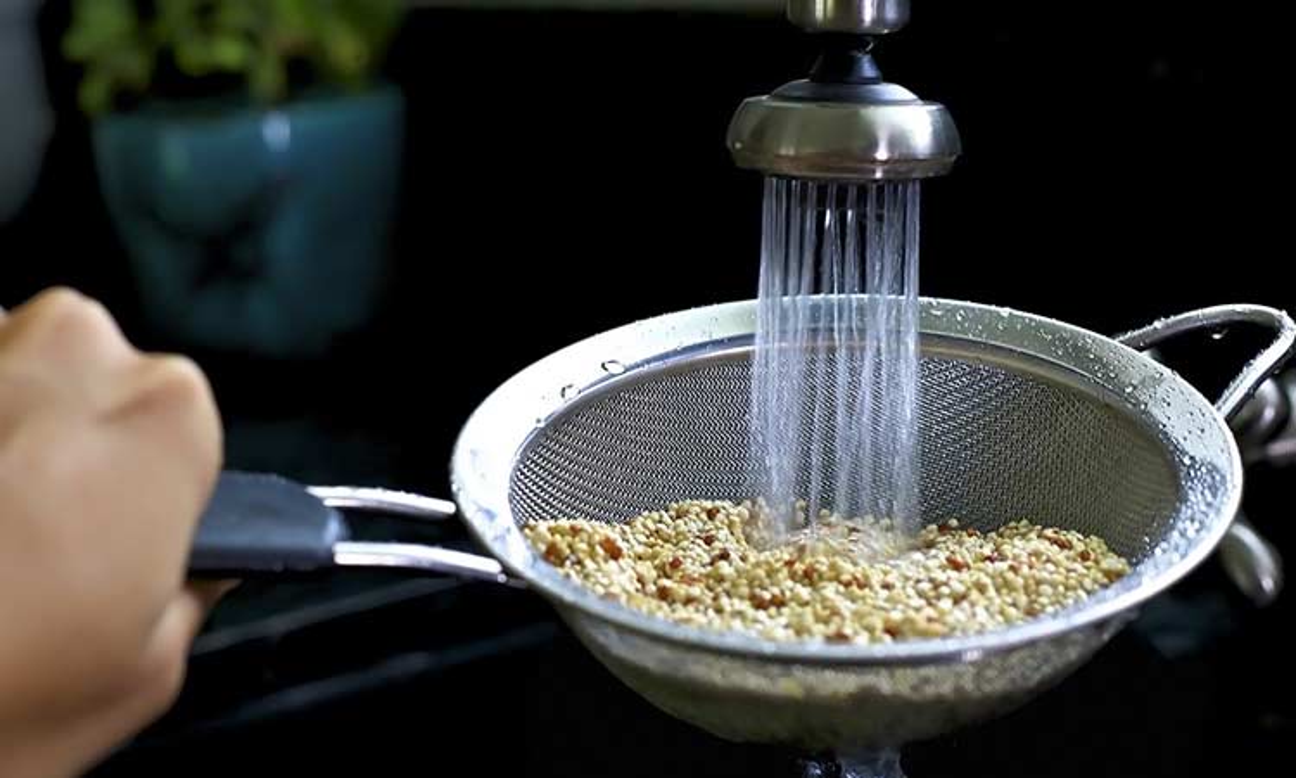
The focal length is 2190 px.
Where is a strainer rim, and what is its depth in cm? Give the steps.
Location: (873, 650)
Opposite edges: (472, 526), (1239, 498)
Apparent size = sqrt((1239 - 472)^2 + (526 - 498)^2) = 768 px
Real size: about 17.5 cm
Distance = focal length * real size / apparent size = 2190 * 17.5 / 768 = 49.9 cm
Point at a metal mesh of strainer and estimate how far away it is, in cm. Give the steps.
Location: (961, 450)
Opposite edges: (531, 445), (1174, 471)
Apparent size = sqrt((1174 - 531)^2 + (471 - 445)^2) = 644 px
Real size: about 18.8 cm
Distance = focal length * real size / apparent size = 2190 * 18.8 / 644 = 63.9 cm
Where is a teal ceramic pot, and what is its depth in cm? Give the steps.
Location: (256, 215)
Opposite edges: (114, 222), (394, 204)
Apparent size = sqrt((394 - 114)^2 + (222 - 204)^2) = 281 px
Real size: about 13.5 cm
Distance = focal length * real size / apparent size = 2190 * 13.5 / 281 = 105.2 cm
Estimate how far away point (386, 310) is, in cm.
115.5
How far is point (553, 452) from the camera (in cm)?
61.1
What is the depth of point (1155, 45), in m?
0.74
